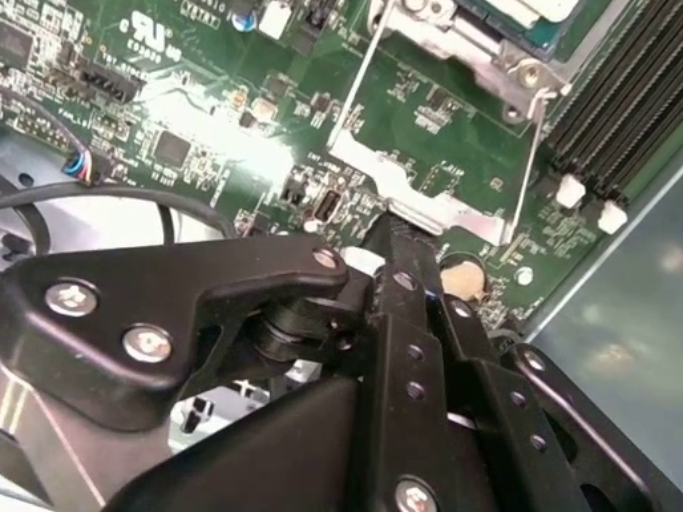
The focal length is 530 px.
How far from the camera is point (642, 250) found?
0.19 metres

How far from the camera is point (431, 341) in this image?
0.10 metres

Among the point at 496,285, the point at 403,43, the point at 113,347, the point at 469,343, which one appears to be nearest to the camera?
the point at 113,347

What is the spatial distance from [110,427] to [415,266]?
89 millimetres

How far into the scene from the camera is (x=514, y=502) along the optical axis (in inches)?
2.86

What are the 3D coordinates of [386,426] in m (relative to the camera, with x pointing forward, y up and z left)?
(0.070, -0.023, -0.006)

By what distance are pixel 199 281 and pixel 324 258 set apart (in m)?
0.04

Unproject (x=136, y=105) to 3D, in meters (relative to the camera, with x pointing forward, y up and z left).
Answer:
(0.189, 0.052, 0.072)

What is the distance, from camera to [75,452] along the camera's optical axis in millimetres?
62

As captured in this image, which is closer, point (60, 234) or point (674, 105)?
point (674, 105)

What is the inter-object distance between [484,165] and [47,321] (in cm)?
16.4

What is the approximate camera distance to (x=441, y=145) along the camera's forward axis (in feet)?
0.64

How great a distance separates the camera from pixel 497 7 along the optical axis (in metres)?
0.17

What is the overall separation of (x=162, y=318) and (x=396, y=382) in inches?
1.41

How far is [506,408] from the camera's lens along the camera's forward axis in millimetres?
88

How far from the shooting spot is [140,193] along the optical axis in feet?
0.64

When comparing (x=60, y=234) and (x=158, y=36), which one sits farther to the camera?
(x=60, y=234)
